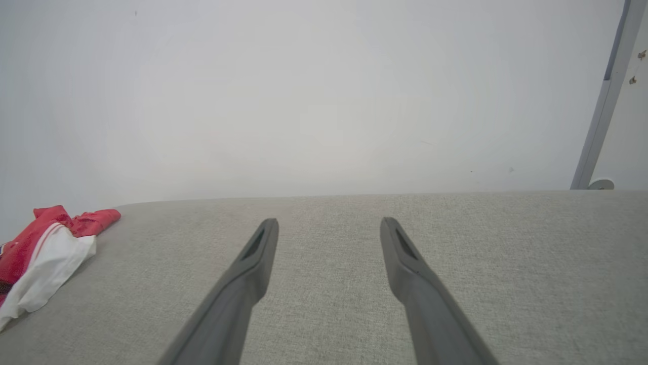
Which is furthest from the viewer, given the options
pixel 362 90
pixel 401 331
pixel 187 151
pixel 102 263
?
pixel 187 151

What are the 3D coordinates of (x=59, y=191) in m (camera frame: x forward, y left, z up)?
(0.814, 0.894, -0.033)

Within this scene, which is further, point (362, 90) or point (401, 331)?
point (362, 90)

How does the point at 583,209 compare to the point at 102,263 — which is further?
the point at 102,263

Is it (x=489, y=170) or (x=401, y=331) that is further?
(x=489, y=170)

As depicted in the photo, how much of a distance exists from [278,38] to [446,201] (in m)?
0.377

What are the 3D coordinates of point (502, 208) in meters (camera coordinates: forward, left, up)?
(0.276, -0.201, -0.029)

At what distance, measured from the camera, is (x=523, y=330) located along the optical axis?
0.533 ft

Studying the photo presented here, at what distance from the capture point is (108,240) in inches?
15.27

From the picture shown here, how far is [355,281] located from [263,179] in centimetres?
42.1

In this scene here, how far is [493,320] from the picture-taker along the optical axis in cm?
17.2

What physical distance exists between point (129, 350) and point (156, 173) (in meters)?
0.565

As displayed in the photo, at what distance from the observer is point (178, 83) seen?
1.697 feet

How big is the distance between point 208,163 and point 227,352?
1.993 ft

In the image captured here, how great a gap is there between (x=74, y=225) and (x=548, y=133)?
0.812 m

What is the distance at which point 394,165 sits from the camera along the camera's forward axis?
0.499 meters

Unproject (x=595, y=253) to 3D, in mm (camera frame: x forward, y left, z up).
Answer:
(201, -231, -61)

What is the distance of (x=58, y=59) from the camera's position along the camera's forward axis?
55.4 centimetres

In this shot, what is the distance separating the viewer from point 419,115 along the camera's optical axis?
441 mm

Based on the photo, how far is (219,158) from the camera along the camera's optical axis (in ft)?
1.955

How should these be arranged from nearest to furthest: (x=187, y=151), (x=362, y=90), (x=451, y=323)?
(x=451, y=323)
(x=362, y=90)
(x=187, y=151)

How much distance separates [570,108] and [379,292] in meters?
0.437

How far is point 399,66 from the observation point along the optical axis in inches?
16.13
